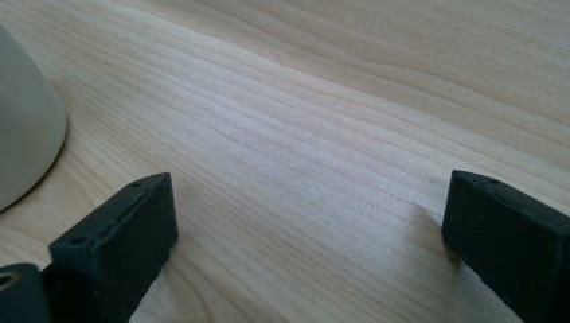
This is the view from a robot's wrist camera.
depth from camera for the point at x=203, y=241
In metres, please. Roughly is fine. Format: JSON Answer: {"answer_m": 0.10}
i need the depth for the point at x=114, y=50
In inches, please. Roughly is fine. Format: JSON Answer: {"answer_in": 5}
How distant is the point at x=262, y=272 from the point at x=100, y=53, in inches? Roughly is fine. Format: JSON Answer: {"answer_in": 5}
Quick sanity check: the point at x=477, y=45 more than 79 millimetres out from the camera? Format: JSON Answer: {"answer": true}
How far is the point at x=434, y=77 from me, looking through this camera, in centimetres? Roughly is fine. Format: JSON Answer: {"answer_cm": 13}
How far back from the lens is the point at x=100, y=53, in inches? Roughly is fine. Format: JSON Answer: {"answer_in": 5}
